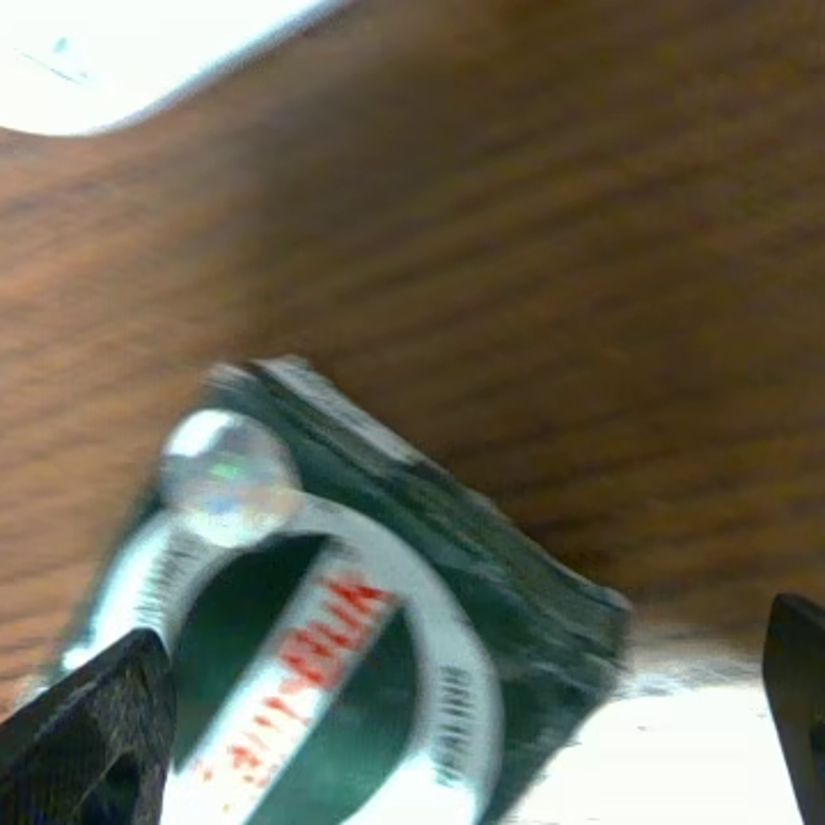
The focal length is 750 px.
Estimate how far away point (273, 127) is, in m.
0.115
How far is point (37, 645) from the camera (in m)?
0.136
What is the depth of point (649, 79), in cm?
10.1
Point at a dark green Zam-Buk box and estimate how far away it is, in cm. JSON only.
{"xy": [399, 649], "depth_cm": 8.9}
